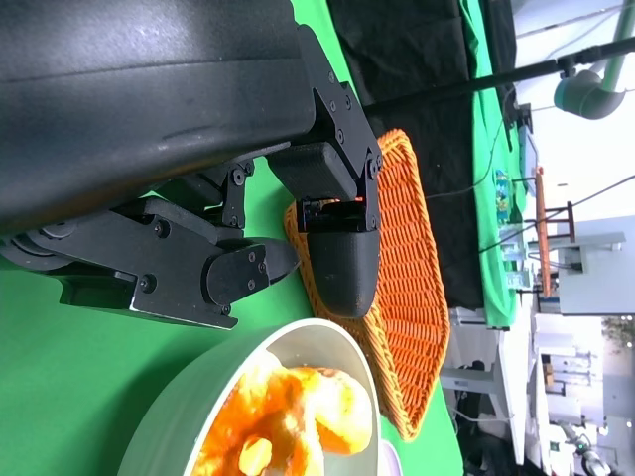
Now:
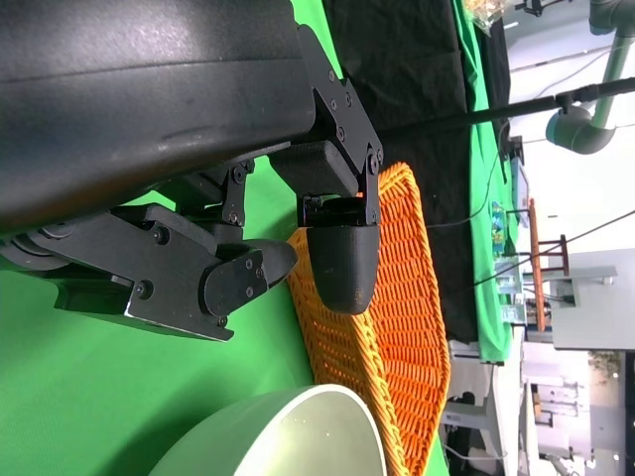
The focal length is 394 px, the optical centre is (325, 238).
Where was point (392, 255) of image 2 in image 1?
[391, 219]
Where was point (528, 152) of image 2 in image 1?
[536, 120]
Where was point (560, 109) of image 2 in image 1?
[561, 73]
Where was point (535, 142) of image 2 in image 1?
[544, 109]
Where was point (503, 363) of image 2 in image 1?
[509, 328]
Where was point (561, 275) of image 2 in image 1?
[568, 242]
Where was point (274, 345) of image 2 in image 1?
[280, 301]
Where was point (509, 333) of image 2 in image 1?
[515, 300]
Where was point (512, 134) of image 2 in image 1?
[520, 102]
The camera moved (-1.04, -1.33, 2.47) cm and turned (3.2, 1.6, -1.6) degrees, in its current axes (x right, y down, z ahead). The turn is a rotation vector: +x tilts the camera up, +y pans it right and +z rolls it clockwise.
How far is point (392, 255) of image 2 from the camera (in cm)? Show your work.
Same point in image 1: (391, 219)
Lens distortion: small
Without the rotation = (391, 219) rotated by (-3.2, -1.6, 1.6) degrees = (380, 243)
Disparity in x = 380 - 392 = -12 px
Pixels from centre = 380 - 325 = 55 px
Depth = (focal length * move right - pixels from centre * move ahead) / disparity = (394 * (-1.04) - 55 * 2.47) / (-12) = (-409.76 - 135.85) / (-12) = -545.61 / (-12) = 45.5 cm
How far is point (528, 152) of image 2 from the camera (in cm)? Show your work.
Same point in image 1: (536, 120)
Lens distortion: small
Without the rotation = (536, 120) rotated by (-3.2, -1.6, 1.6) degrees = (522, 151)
Disparity in x = 522 - 528 = -6 px, too small to triangulate
Depth: about 171.0 cm
